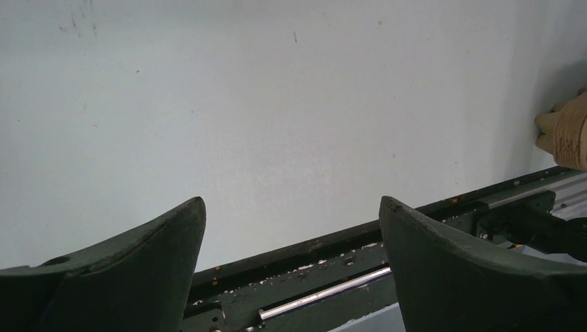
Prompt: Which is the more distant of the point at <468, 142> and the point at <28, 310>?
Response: the point at <468, 142>

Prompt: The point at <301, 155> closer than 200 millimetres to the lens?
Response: nope

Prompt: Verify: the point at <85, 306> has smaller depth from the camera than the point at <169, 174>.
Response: yep

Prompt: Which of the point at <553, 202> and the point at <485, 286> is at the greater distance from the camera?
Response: the point at <553, 202>

